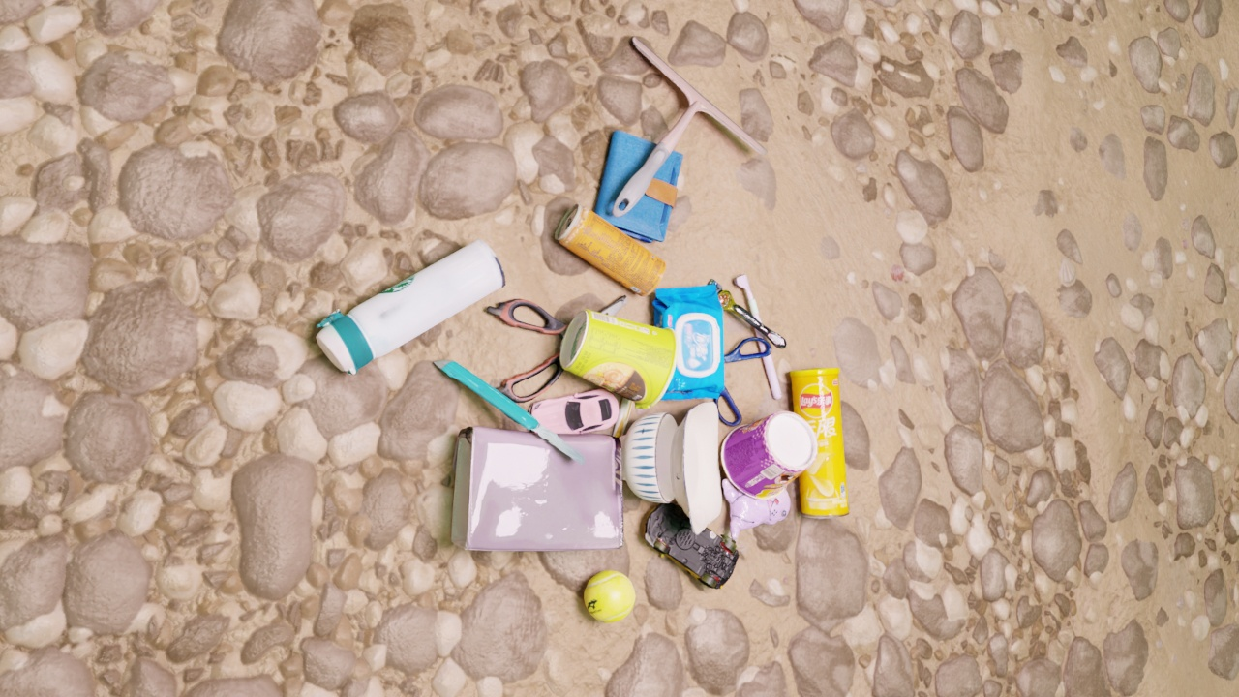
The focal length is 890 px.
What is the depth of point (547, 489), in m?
1.029
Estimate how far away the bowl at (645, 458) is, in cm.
115.5
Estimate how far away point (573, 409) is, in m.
1.123
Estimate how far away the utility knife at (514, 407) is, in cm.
106.0
